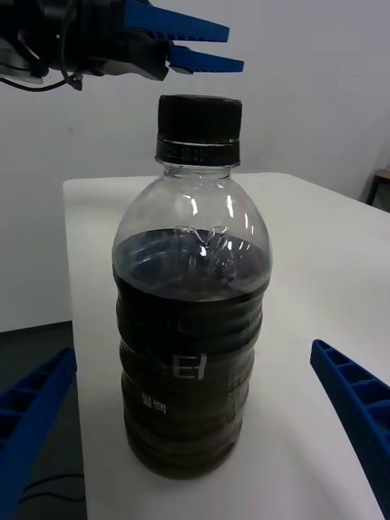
How wide is the PET bottle located at (x=192, y=309) where the fingers would close on it? Use inches. Format: JSON
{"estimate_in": 2.4}
